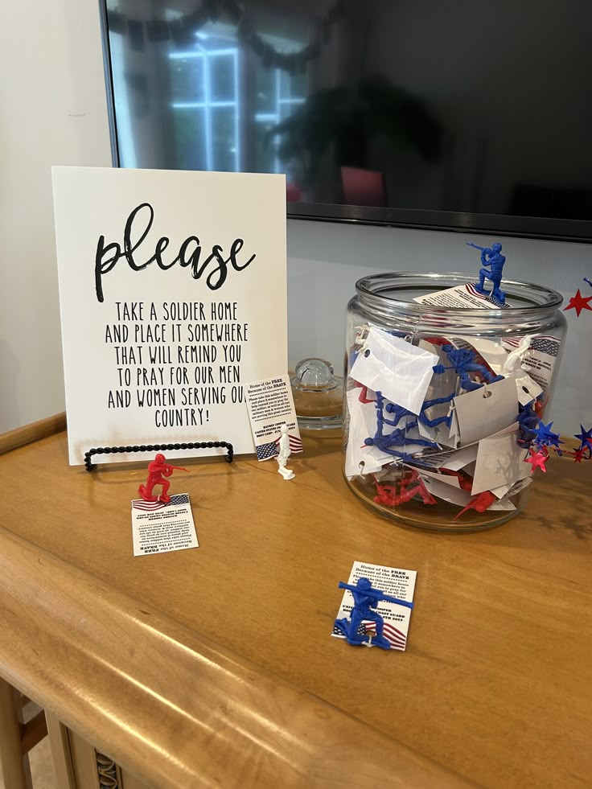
sensor-to-jar rim at <450, 281> distance	78.2 cm.
approx. length of the jar rim at <450, 281>	17.2 cm.
the black beaded sign stand at <158, 449> distance to camera	76.2 cm.
